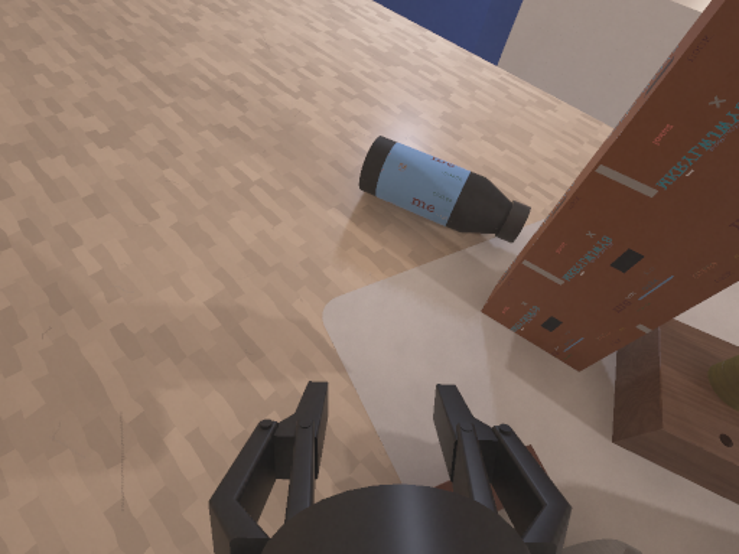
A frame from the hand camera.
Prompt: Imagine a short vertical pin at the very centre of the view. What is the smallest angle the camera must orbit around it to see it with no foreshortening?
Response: About 55°.

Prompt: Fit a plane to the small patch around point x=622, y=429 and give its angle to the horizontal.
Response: About 90°.

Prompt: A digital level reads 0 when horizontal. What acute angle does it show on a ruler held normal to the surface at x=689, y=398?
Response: About 90°.

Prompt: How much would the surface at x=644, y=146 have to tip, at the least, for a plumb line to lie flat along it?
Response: About 0°.

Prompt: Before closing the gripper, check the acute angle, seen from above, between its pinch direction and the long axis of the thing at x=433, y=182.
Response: About 25°.

